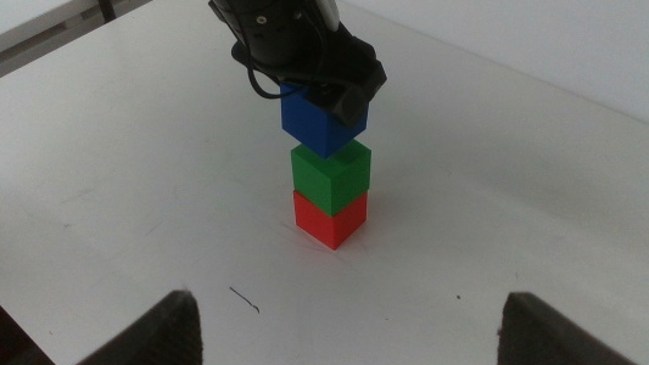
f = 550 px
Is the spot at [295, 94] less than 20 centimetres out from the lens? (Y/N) N
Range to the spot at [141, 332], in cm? 9.4 centimetres
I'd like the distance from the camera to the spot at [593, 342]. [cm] 9.3 centimetres
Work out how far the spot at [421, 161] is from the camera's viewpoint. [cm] 60.3 centimetres
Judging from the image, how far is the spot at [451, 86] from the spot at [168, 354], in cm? 64.4 centimetres
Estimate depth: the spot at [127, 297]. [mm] 486 millimetres
